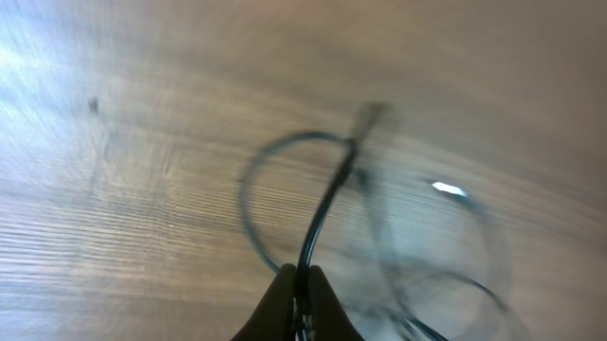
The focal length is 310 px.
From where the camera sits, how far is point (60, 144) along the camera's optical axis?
0.183 m

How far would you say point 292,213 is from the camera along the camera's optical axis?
0.774 ft

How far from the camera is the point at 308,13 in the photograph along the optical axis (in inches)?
8.77

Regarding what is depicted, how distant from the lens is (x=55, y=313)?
0.192 m

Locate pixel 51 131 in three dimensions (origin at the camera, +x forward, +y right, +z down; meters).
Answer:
(0.181, -0.150, -0.024)

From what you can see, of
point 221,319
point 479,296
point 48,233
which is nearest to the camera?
point 48,233

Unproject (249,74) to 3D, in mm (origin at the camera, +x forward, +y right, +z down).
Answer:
(214, -38, -68)

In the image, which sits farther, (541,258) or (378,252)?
(541,258)

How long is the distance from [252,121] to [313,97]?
0.050 meters

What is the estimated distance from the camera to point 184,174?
208 mm

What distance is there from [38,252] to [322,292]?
0.661ft

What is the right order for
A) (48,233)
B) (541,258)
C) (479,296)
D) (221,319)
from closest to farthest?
(48,233) → (221,319) → (479,296) → (541,258)

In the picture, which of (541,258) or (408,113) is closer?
(408,113)

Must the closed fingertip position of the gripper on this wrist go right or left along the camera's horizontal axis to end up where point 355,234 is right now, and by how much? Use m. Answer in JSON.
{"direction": "right", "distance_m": 0.043}

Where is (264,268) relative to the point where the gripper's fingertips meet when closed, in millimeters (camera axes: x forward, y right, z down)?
(138, -29, 40)

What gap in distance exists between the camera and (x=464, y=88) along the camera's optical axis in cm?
27.6

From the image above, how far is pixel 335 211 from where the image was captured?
24.8cm

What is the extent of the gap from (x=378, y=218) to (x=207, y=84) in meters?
0.171

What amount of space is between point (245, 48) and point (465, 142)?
0.693 feet

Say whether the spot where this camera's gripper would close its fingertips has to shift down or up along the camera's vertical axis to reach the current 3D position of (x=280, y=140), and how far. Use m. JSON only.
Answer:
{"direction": "up", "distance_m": 0.056}

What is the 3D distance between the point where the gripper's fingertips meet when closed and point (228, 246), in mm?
140

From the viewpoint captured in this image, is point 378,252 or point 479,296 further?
point 479,296

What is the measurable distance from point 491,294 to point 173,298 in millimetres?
308

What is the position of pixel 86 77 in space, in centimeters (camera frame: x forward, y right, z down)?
(18.3, -13.1, -5.7)

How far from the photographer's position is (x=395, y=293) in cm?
27.7

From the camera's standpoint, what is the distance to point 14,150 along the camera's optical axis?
0.176 meters

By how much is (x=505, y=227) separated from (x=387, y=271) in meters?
0.143
